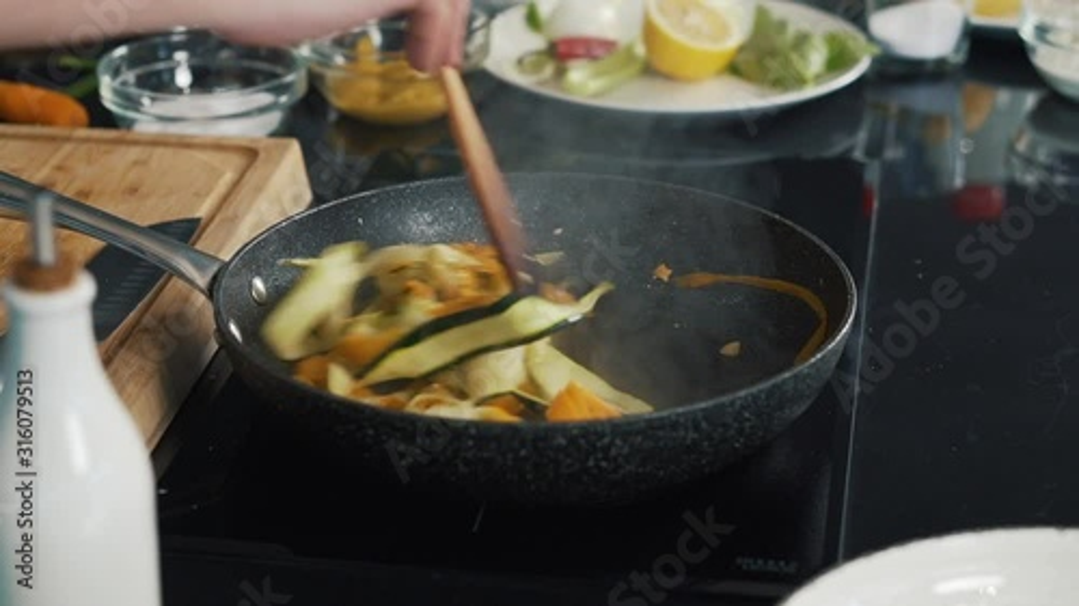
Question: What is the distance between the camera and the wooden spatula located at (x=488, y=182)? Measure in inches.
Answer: Around 45.3 in.

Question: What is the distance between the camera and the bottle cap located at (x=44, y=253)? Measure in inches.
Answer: Around 34.5 in.

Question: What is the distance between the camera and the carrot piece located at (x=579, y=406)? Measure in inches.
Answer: Around 42.8 in.

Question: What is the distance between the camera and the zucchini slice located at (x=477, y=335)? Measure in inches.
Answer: Around 44.3 in.

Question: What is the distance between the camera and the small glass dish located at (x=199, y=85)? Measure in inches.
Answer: Around 63.7 in.

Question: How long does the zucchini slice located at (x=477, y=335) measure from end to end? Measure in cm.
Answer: That's around 11.4 cm.

